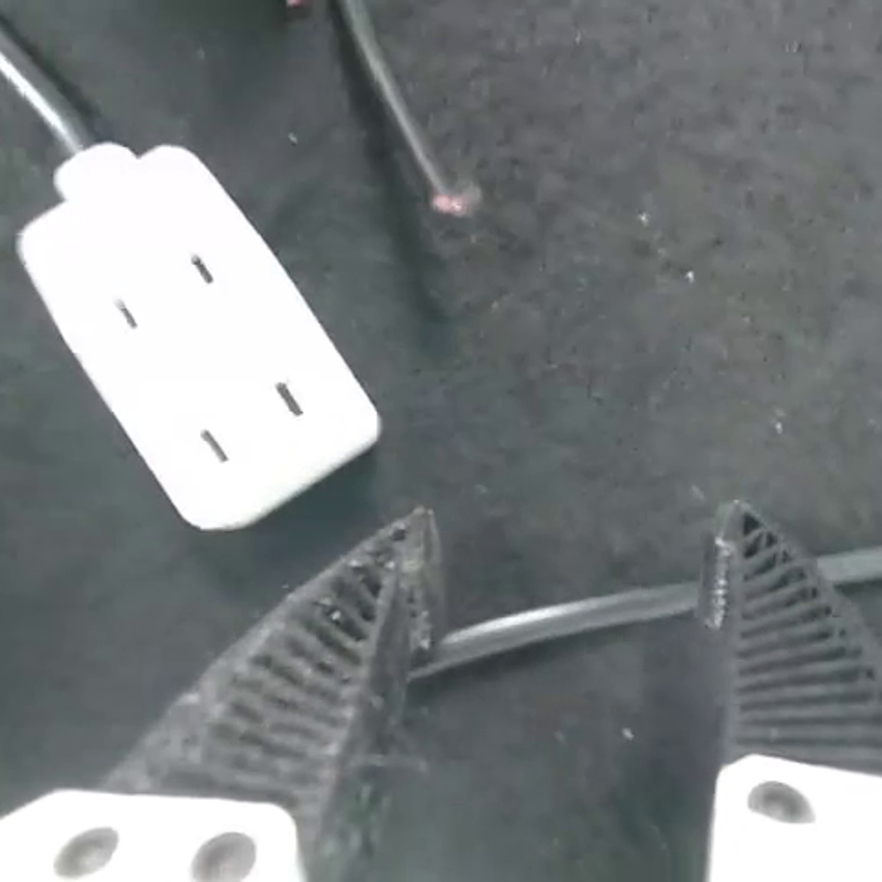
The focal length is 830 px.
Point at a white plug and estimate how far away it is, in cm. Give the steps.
Location: (195, 335)
Endpoints: (75, 156), (298, 491)
Size in the image = √((298 - 75)² + (491 - 156)²) = 402 px
Actual size ≈ 5.8 cm
Distance from the camera = focal length · actual size / size in the image = 830 · 5.8 / 402 = 12.0 cm
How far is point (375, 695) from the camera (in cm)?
9.7
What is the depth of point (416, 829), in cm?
13.7
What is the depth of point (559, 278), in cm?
14.0
